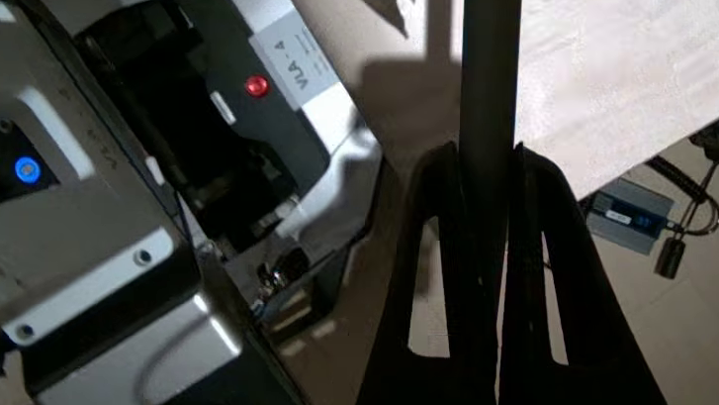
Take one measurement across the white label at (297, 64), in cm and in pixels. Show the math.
Actual span ≈ 9.7 cm
Edge pixels: (272, 24), (316, 95)
Span in the image = √((316 − 272)² + (95 − 24)²) = 84 px
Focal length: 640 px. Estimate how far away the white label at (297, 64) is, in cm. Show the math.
Depth = focal length × actual span / span in the image = 640 × 9.7 / 84 = 73.9 cm
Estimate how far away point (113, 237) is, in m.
0.36
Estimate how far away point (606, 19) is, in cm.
27.7
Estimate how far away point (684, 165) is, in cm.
105.7
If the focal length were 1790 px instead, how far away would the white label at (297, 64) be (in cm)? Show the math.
Depth = focal length × actual span / span in the image = 1790 × 9.7 / 84 = 206.7 cm
